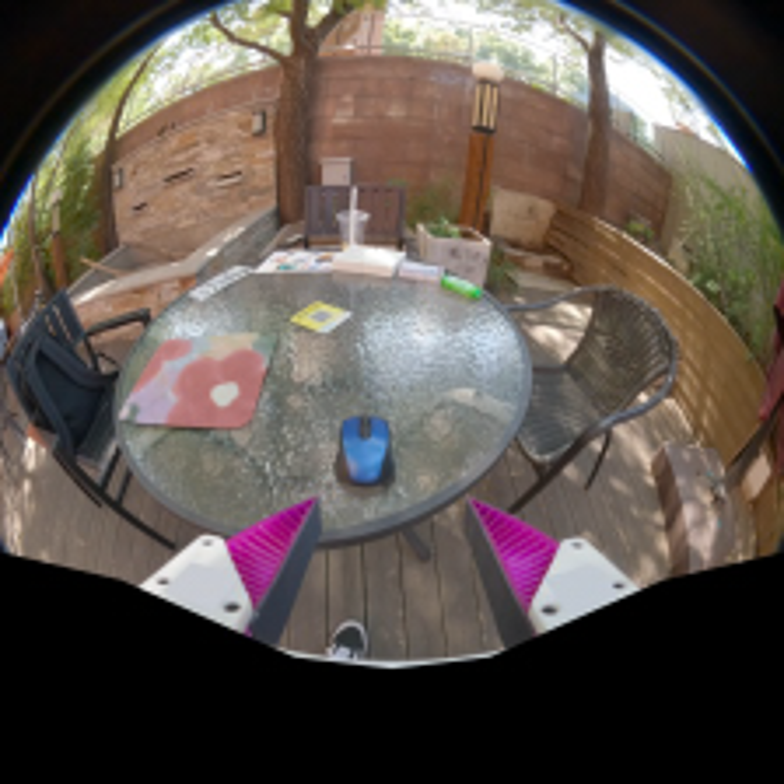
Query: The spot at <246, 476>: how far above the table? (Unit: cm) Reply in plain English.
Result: Its height is 0.0 centimetres.
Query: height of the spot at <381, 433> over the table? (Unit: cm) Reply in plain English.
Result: It's 3.1 centimetres up.
